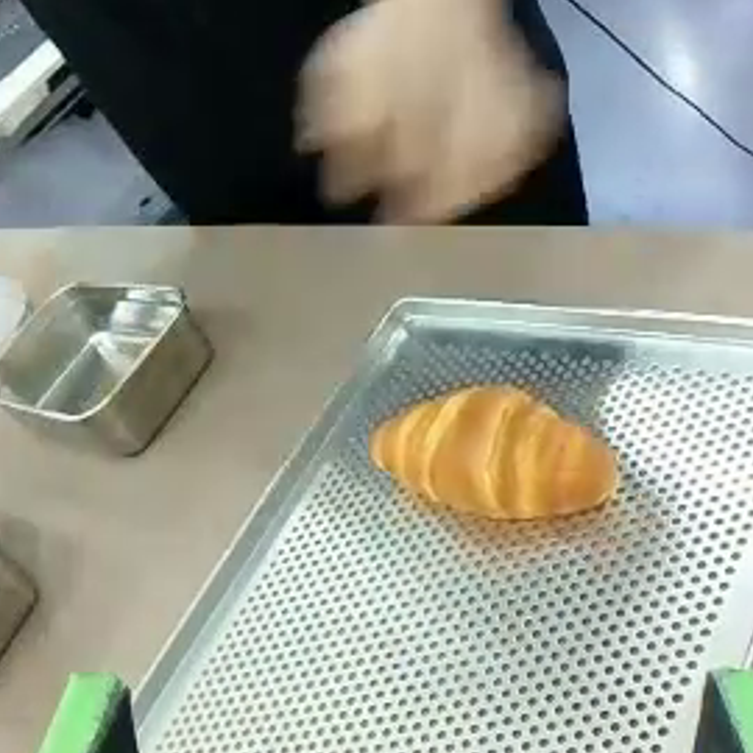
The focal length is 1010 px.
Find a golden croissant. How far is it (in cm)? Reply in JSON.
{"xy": [483, 450], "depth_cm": 48.9}
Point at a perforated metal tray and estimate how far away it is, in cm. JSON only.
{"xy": [416, 715], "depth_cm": 45.7}
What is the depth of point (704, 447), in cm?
48.6
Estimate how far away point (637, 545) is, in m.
0.467
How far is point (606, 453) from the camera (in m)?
0.483
